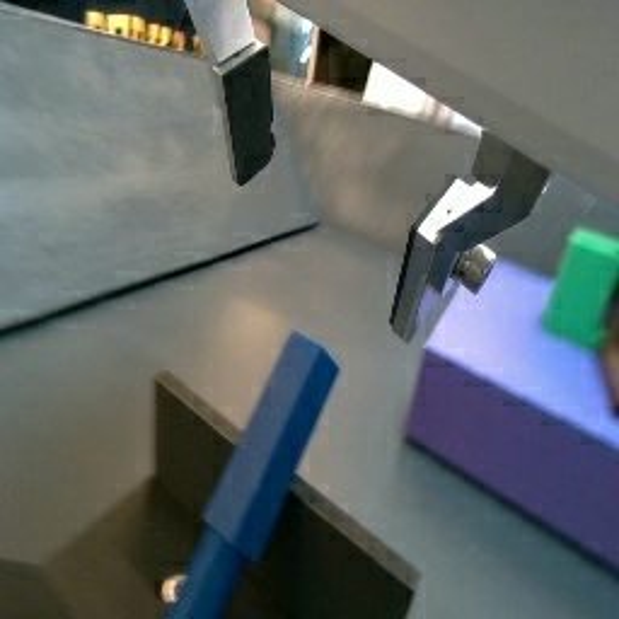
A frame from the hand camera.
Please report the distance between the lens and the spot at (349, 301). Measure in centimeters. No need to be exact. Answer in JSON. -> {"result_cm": 40}
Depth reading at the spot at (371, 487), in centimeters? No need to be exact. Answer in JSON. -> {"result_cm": 21}
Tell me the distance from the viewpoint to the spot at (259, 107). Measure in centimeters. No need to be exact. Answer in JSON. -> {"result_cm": 15}
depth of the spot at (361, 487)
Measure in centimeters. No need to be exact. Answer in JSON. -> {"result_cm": 21}
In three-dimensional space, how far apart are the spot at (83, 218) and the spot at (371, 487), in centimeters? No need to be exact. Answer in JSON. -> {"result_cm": 27}
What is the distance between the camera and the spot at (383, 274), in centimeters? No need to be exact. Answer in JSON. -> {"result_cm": 48}
